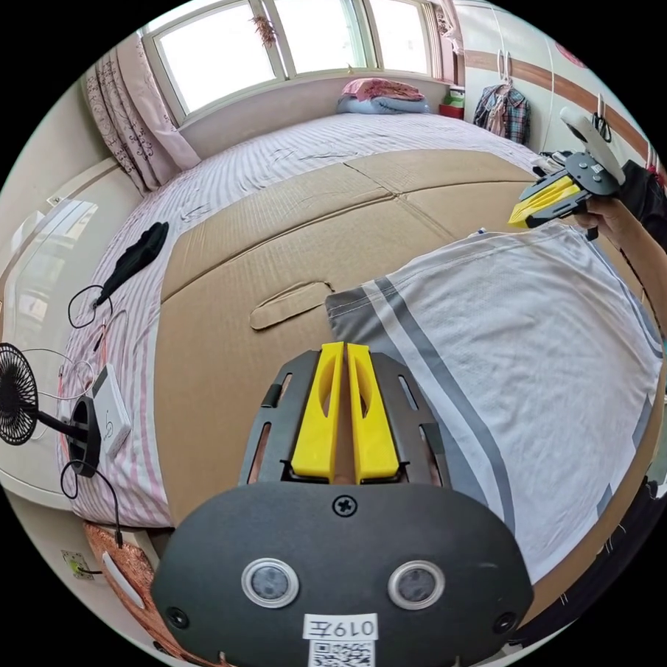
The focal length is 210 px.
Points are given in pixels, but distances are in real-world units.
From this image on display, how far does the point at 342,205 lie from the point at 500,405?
45.9 centimetres

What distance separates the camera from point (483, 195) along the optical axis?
1.228 feet

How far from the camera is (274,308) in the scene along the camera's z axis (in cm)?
30.4

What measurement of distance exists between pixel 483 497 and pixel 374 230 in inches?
16.80

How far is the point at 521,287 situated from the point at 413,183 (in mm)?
373

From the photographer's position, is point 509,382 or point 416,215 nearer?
point 509,382

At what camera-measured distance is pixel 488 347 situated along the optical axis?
8.35 inches

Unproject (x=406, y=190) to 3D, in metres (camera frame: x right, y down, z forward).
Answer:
(0.170, -0.342, 0.410)

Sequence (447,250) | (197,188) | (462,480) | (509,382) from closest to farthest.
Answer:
(462,480) → (509,382) → (447,250) → (197,188)

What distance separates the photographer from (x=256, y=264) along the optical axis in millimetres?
363

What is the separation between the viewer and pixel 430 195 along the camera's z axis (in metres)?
0.388

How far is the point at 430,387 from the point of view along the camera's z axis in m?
0.207

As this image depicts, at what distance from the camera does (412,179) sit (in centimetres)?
43.6

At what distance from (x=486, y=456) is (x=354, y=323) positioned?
221 mm

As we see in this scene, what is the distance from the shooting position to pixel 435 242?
1.029 feet

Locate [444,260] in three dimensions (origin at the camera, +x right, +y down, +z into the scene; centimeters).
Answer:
(17.1, -11.6, 28.6)

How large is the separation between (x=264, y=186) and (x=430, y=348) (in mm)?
767

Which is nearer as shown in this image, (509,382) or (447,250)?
(509,382)

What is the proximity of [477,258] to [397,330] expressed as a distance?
20.1 cm

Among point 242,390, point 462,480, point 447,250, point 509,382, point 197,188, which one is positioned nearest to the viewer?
point 462,480

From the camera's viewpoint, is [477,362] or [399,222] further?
[399,222]

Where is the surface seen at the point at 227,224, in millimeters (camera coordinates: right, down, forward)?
(-286, -296, 476)

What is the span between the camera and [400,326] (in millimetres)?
247
